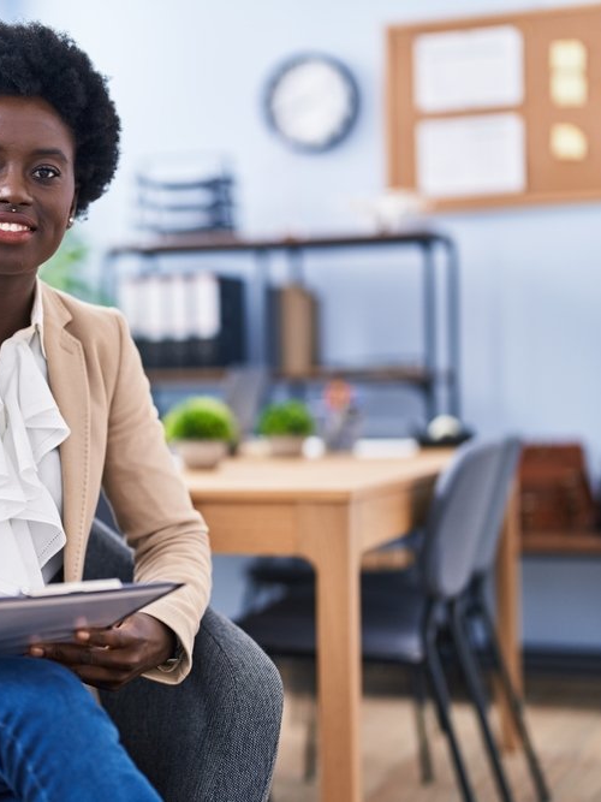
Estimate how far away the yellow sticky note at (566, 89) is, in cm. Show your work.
Edges: (550, 88), (587, 88)
Actual span ~ 12.2 cm
Apparent span = 587 - 550 = 37 px
Focal length ~ 1310 px
Depth = focal length * actual span / apparent span = 1310 * 12.2 / 37 = 431.9 cm
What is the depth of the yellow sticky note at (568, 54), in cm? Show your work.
Edges: (549, 54), (586, 54)
Actual span ~ 12.4 cm
Apparent span = 586 - 549 = 37 px
Depth = focal length * actual span / apparent span = 1310 * 12.4 / 37 = 439.0 cm
